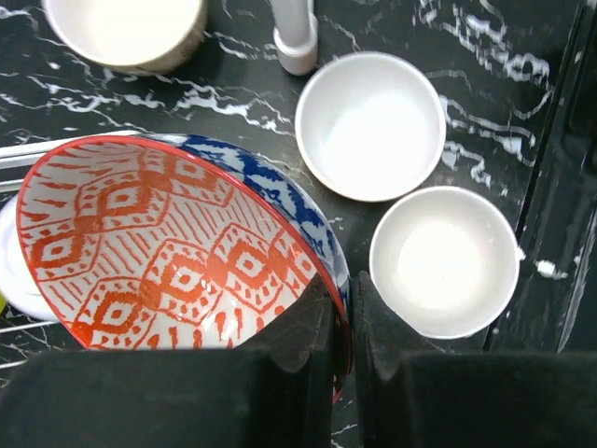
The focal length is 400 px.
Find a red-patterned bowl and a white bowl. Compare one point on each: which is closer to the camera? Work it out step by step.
Red-patterned bowl: at (172, 263), depth ≈ 16.8 cm
White bowl: at (369, 120), depth ≈ 34.6 cm
Depths: 16.8 < 34.6
Closer: red-patterned bowl
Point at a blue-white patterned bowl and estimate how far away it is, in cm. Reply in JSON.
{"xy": [256, 173], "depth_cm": 11.5}
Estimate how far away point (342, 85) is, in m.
0.330
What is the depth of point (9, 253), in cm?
25.1
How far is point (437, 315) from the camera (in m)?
0.325
